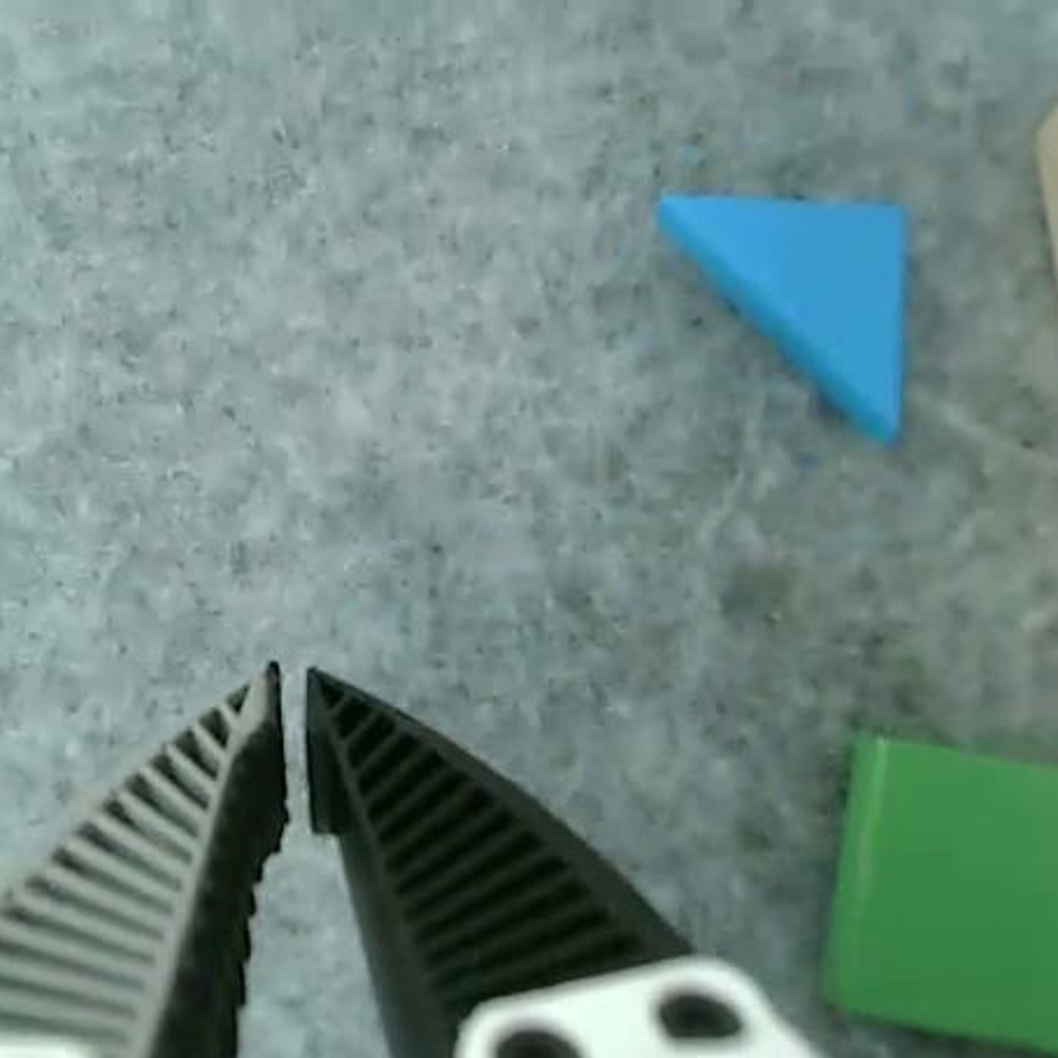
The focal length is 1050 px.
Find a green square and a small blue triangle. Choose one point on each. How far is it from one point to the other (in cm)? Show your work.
Green square: pixel (991, 873), depth ≈ 13.2 cm
Small blue triangle: pixel (810, 268), depth ≈ 14.9 cm
Difference across the image ≈ 8.2 cm
Depth difference = 14.9 − 13.2 = 1.7 cm
Straight-line distance = √(difference across the image² + depth difference²) = √(8.2² + 1.7²) = 8.4 cm
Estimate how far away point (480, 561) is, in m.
0.159
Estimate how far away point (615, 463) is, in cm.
15.9
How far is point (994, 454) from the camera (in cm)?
15.1
